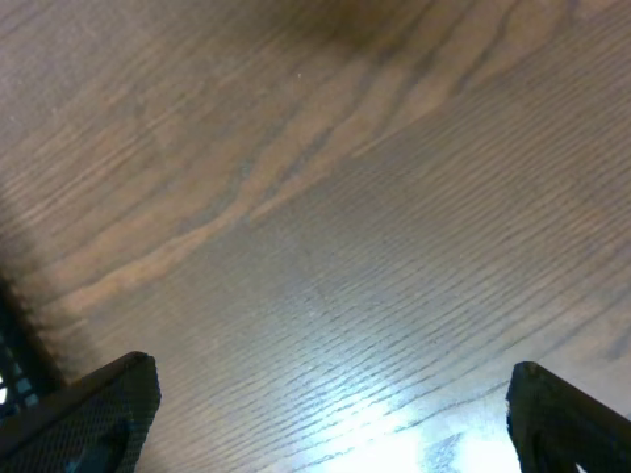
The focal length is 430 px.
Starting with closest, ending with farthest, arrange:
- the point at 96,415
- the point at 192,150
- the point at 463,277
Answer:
the point at 96,415 < the point at 463,277 < the point at 192,150

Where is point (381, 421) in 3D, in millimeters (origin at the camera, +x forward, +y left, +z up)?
(270, -43, -118)

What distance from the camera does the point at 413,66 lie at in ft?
0.810

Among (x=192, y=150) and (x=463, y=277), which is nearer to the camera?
(x=463, y=277)

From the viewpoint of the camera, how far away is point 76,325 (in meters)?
0.304

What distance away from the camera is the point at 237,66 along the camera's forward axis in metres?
0.266

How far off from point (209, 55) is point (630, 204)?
264 mm

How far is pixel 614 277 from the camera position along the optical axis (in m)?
0.237

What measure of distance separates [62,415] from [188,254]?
0.220 m

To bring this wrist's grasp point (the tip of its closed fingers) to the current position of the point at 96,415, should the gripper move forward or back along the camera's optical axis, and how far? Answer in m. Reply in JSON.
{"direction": "back", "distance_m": 0.020}

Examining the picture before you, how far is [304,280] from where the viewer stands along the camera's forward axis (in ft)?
0.889

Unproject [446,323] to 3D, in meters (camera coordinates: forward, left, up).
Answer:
(0.257, -0.080, -0.053)

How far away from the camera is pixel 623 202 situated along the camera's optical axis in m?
0.233

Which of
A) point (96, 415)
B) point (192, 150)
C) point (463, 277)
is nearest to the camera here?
point (96, 415)

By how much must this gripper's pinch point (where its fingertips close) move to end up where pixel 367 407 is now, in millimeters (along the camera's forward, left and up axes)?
(176, -30, -75)

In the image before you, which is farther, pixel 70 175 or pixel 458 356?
pixel 70 175

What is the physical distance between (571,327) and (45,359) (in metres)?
0.350

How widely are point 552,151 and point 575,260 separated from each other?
6.4 cm

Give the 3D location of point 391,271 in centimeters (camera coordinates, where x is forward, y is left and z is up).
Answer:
(26.0, -4.7, -2.1)

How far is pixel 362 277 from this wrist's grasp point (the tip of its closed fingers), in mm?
171

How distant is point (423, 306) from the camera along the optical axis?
0.259 meters

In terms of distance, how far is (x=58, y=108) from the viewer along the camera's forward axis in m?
0.291

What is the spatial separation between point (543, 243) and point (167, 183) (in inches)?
9.28

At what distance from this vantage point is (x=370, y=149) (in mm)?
256

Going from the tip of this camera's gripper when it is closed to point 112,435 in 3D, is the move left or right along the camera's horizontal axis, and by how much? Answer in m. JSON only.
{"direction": "left", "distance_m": 0.041}

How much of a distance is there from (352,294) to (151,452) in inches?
7.25
